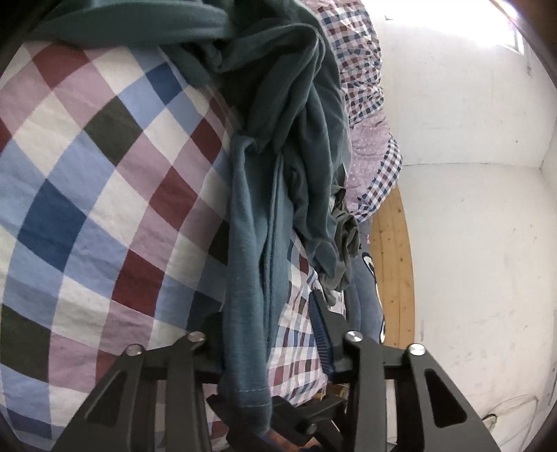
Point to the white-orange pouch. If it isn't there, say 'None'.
None
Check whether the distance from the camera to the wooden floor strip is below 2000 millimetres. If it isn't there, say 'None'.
yes
